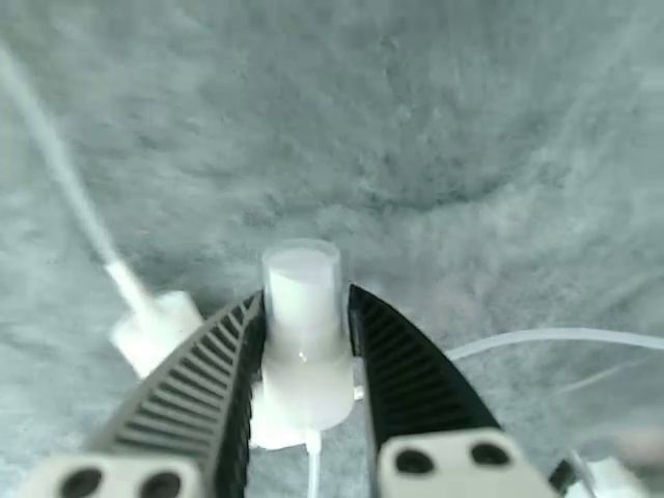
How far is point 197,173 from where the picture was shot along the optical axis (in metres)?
0.135

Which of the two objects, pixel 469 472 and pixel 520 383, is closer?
pixel 469 472

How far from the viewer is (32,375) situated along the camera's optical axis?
6.80 inches

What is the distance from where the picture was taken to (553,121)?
121mm

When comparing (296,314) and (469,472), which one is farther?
(296,314)

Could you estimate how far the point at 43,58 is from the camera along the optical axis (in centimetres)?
11.9

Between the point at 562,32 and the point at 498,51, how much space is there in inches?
0.59

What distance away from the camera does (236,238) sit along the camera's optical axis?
143 millimetres

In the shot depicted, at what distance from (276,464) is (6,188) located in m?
0.138

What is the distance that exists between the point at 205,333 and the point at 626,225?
12.0 cm

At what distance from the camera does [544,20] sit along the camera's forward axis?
111mm

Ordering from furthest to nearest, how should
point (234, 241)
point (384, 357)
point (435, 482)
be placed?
point (234, 241) > point (384, 357) > point (435, 482)

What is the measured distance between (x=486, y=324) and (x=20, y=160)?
14.9cm

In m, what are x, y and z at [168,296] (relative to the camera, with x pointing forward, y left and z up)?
(0.147, 0.051, -0.014)

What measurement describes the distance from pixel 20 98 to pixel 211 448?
10.5 centimetres

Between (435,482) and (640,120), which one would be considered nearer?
(435,482)

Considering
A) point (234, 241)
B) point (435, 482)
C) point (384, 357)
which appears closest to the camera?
point (435, 482)

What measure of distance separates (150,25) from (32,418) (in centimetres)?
15.8

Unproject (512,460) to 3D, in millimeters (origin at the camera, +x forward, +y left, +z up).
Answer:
(76, -29, -33)

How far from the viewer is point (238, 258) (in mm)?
146

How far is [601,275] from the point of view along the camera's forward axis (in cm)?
14.3

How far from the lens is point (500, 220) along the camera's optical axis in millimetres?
136

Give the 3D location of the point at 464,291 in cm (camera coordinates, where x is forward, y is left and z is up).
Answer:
(15.0, -4.3, -1.2)
